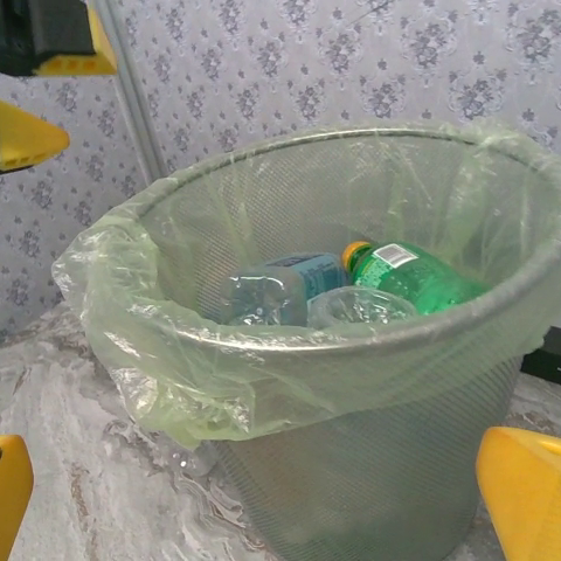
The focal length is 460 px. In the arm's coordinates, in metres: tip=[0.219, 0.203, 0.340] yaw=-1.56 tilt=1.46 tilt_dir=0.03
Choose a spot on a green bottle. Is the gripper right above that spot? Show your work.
Green bottle: pixel (411, 275)
Going straight down, the gripper lands: below the picture
Gap right in the picture ≈ 0.085 m
Gap up in the picture ≈ 0.179 m
Picture right, in the arm's axes = (cos(yaw), sin(yaw)) = (cos(-1.56), sin(-1.56)) = (0.011, -1.000)
Picture up, in the arm's axes = (-sin(yaw), cos(yaw)) = (1.000, 0.011)
Move = gap right × picture right + gap up × picture up = 0.085 × (0.011, -1.000) + 0.179 × (1.000, 0.011) = (0.180, -0.083) m
New position = tip + move = (0.219, 0.203) + (0.180, -0.083) = (0.399, 0.120) m
Length of the move = √(0.180² + (-0.083)²) = 0.198 m
Lined up (within 0.02 m)? 0.198 ≥ 0.02, so no
